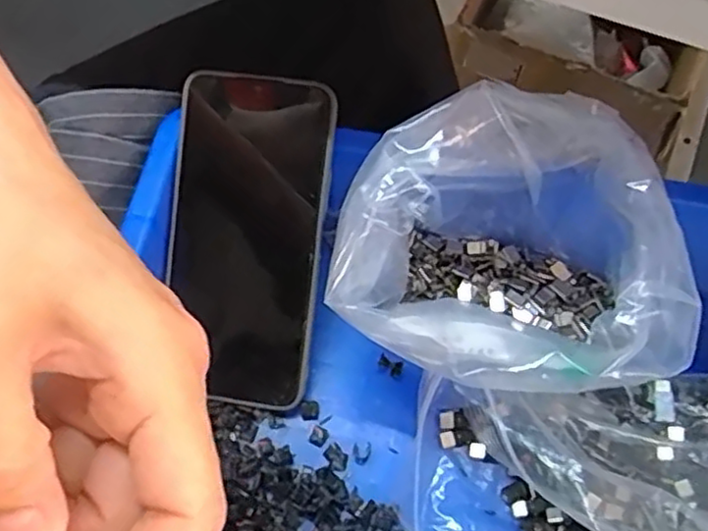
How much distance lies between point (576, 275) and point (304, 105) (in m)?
0.414

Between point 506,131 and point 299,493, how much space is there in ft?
0.636

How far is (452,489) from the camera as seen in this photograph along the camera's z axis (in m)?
0.338

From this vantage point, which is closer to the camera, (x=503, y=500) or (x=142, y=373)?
(x=142, y=373)

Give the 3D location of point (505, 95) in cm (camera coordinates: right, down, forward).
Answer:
(6.3, -7.1, 29.1)

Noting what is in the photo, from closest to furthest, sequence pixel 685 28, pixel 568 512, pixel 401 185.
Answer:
pixel 685 28
pixel 401 185
pixel 568 512

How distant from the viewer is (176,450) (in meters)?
0.154

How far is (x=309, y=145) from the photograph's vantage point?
73.5 cm

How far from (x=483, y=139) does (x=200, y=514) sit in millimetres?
209

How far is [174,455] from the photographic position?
0.153 meters

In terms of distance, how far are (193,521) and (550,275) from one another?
10.51 inches

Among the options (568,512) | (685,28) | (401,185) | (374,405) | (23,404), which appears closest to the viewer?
(23,404)

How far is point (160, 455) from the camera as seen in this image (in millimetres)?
154

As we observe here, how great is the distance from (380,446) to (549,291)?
0.121 m

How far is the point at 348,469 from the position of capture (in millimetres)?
344

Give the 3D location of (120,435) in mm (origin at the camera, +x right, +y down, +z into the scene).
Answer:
(-53, 39, 159)

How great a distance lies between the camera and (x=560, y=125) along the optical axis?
29.8cm

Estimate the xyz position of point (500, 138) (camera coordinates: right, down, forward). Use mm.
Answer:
(64, -55, 304)

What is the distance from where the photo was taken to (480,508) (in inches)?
13.10

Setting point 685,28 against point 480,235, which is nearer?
point 685,28

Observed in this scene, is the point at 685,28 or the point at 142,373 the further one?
the point at 685,28

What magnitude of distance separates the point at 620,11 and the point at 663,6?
0.014 meters

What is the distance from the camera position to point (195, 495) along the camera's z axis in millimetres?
153
